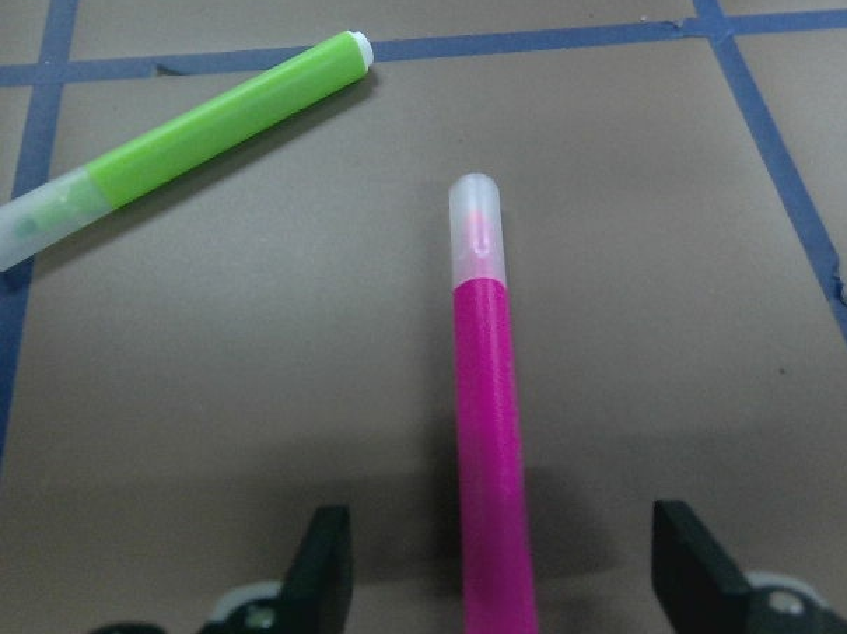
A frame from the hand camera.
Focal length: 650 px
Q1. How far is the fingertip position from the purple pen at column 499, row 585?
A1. 1.8 centimeters

